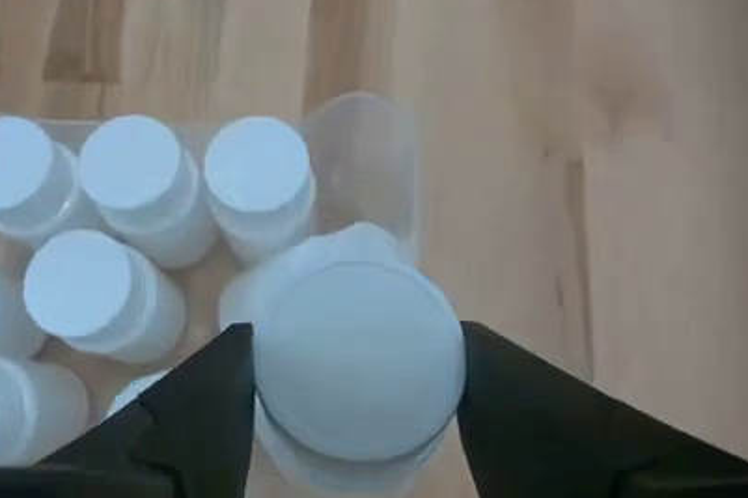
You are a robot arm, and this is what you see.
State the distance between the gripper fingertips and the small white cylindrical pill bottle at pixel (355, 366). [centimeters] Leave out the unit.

1.4

